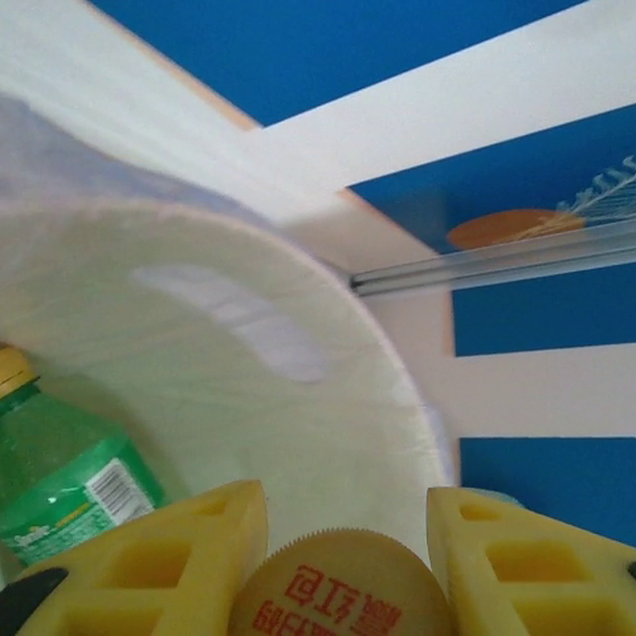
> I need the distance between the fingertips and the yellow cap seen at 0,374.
18.6 cm
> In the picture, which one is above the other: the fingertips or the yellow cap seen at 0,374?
the yellow cap seen at 0,374
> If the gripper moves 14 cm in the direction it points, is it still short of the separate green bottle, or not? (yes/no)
no
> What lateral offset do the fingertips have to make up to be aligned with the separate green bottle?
11.1 cm left
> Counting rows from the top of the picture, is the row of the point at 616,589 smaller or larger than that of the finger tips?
larger
